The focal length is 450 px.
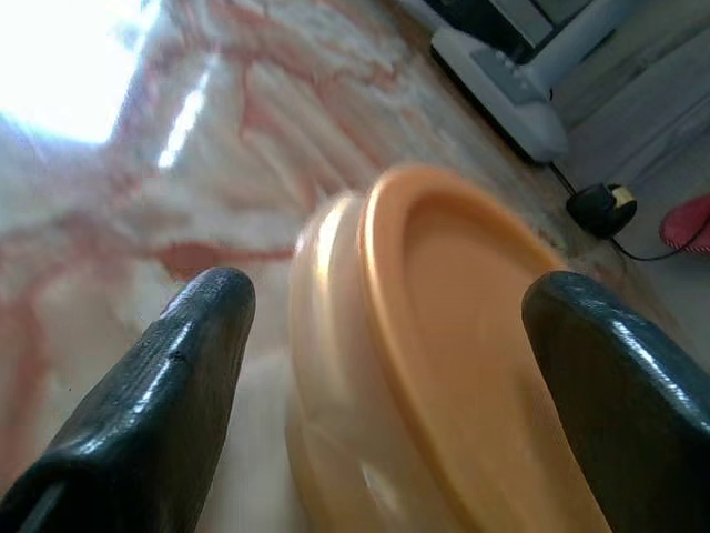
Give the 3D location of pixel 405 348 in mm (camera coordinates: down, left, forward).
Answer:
(14, -8, 77)

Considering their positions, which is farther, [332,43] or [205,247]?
[332,43]

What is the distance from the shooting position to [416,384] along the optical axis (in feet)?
0.240

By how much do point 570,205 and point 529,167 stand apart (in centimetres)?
7.1

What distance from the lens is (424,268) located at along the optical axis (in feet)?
0.368

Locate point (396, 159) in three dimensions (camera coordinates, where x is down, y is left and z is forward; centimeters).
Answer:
(-6.9, -2.5, 29.1)

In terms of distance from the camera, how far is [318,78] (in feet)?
0.938

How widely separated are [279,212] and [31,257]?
8.7 cm

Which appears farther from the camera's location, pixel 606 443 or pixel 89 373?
pixel 89 373

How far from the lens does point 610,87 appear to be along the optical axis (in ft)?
2.636

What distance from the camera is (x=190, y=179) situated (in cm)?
15.9

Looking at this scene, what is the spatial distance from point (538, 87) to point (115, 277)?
2.166 feet

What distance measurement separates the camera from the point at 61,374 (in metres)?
0.102

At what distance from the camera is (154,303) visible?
0.406ft

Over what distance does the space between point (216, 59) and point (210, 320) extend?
0.600 ft

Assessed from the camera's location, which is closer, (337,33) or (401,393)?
(401,393)

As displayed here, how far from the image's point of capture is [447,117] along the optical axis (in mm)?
445
